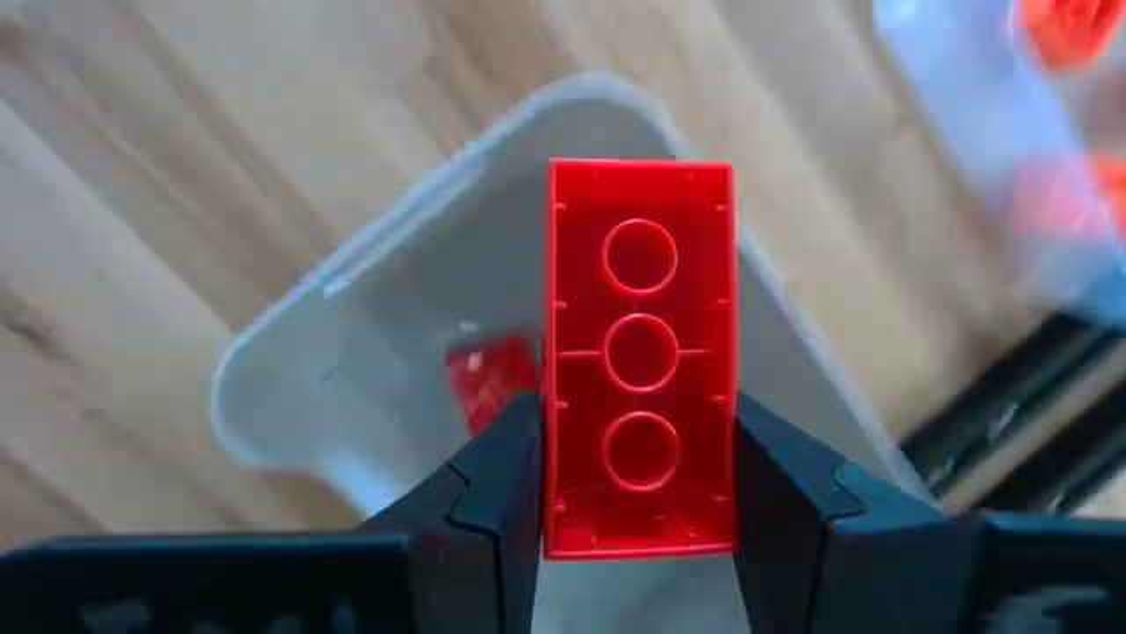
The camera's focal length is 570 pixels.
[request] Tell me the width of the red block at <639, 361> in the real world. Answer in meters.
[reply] Around 0.030 m across.
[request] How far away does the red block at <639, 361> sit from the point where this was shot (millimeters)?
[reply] The camera is 92 mm from the red block at <639, 361>.
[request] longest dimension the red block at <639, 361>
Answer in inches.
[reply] I make the red block at <639, 361> about 2.4 in.
